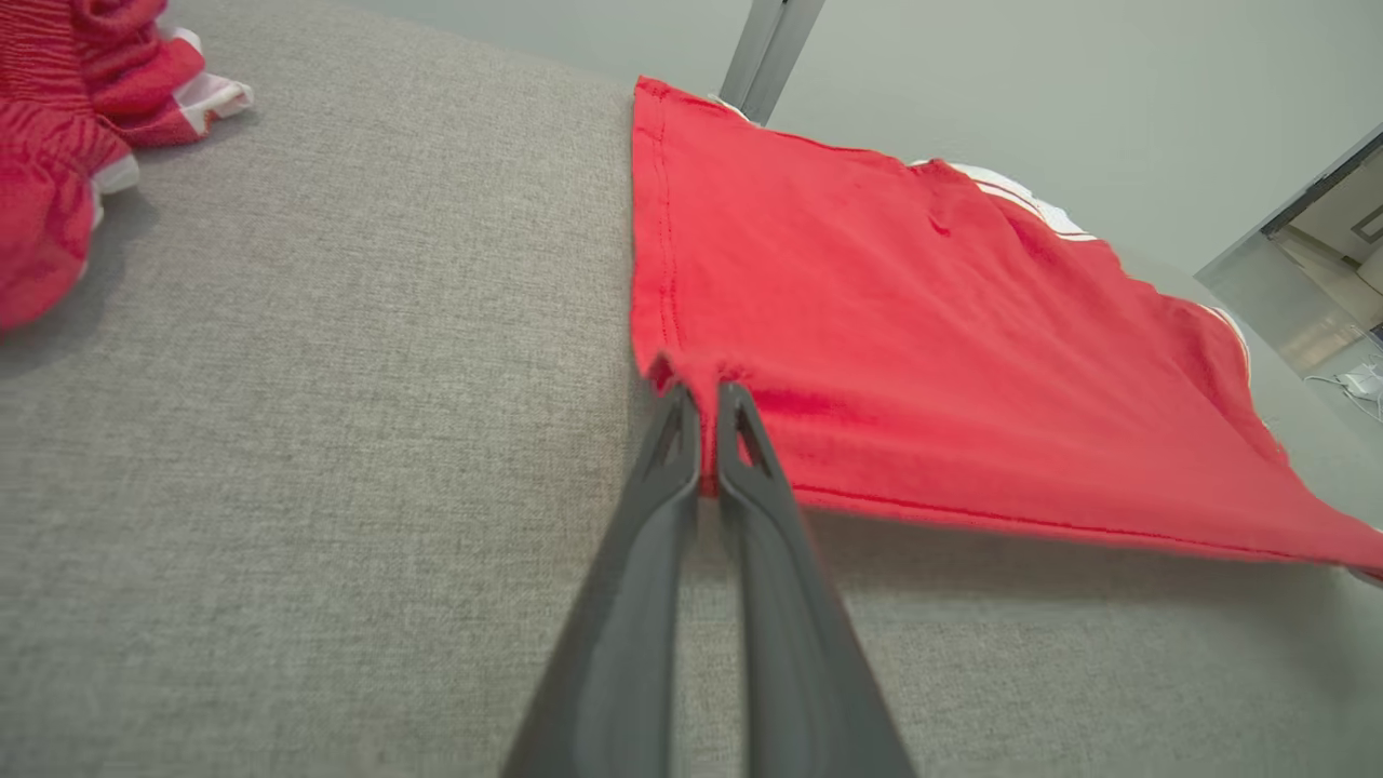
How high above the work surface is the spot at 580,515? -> It's 0.0 cm up.
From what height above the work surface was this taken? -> It's 14.6 cm up.
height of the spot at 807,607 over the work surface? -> It's 8.6 cm up.
